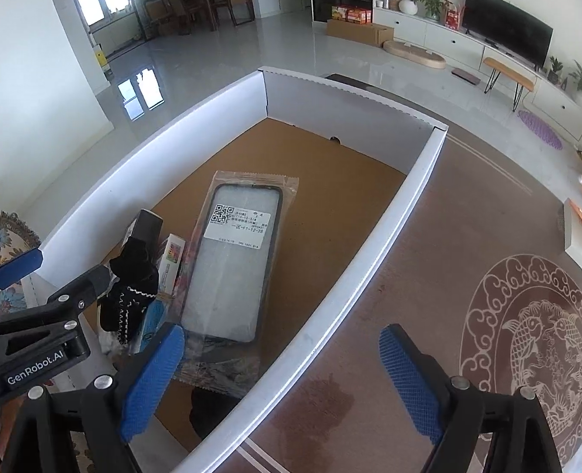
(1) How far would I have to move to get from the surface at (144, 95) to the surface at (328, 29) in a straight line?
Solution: I get 2046 mm.
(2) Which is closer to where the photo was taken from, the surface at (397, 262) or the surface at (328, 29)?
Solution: The surface at (397, 262) is in front.
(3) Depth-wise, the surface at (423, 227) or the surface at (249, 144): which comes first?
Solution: The nearer one is the surface at (423, 227).
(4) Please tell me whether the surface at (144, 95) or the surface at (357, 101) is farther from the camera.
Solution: Farther: the surface at (144, 95)
